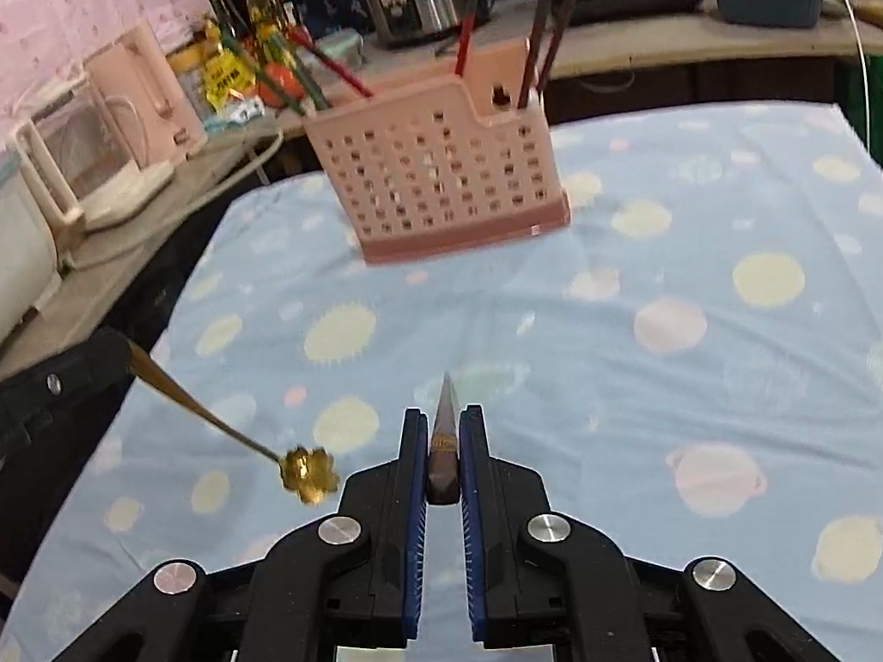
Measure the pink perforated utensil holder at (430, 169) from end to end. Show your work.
Actual span ≈ 16.2 cm
Opposite edges: (410, 66), (459, 250)
Apparent span = sqrt((459 - 410)^2 + (250 - 66)^2) = 190 px
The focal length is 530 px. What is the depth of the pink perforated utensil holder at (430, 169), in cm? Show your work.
Distance = focal length * actual span / apparent span = 530 * 16.2 / 190 = 45.2 cm
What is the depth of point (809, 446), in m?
0.219
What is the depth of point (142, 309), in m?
0.714
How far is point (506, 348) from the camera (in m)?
0.344
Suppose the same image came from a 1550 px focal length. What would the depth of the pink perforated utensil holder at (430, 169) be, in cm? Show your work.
Distance = focal length * actual span / apparent span = 1550 * 16.2 / 190 = 132.2 cm
